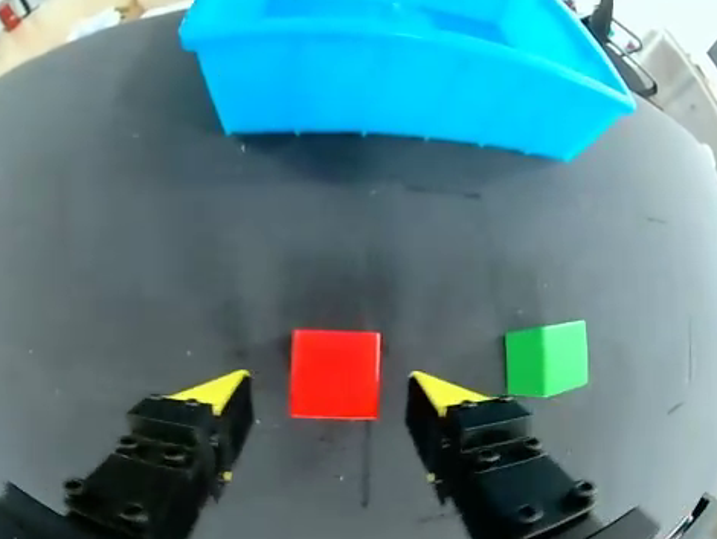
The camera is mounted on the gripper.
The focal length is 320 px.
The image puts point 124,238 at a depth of 12.6 centimeters.
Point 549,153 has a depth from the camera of 17.0 centimeters.
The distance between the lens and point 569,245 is 16.3 centimeters.
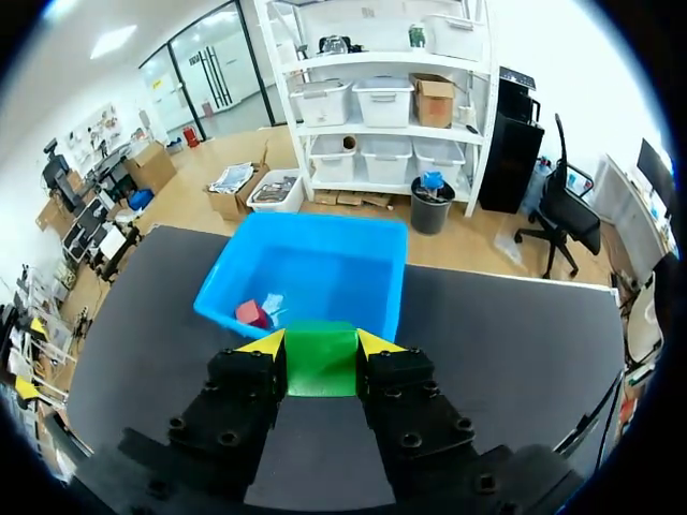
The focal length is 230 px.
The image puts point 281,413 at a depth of 20.1 centimeters.
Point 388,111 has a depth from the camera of 93.0 centimeters.
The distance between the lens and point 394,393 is 6.6 centimeters.
